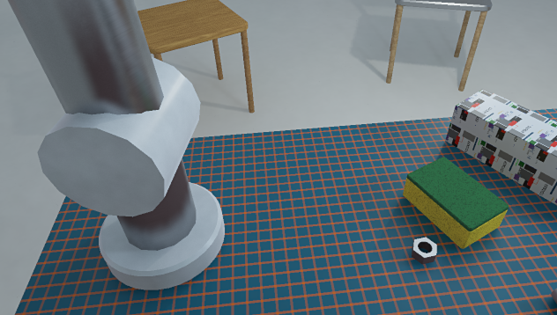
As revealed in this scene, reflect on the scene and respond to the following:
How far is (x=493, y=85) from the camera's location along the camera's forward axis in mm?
2120

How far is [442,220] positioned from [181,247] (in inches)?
12.15

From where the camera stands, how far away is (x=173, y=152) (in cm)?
36.6

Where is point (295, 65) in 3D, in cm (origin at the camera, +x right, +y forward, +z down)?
(10.1, 235.8, -54.1)

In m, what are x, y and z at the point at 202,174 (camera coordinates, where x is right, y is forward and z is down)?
(-0.110, 0.590, 0.025)

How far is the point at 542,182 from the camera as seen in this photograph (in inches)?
20.45

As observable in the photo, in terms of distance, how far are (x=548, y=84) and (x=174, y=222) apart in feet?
7.65

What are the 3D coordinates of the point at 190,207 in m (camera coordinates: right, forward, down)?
(-0.098, 0.459, 0.056)

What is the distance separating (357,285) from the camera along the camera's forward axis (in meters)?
0.45

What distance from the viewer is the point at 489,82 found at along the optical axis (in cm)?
214.7

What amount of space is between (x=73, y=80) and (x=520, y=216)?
1.711 ft

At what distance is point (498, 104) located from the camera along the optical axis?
0.58 metres

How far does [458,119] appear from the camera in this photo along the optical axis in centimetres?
58.4

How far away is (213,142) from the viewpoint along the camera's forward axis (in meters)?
0.65

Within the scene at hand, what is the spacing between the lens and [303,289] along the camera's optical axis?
44.7cm
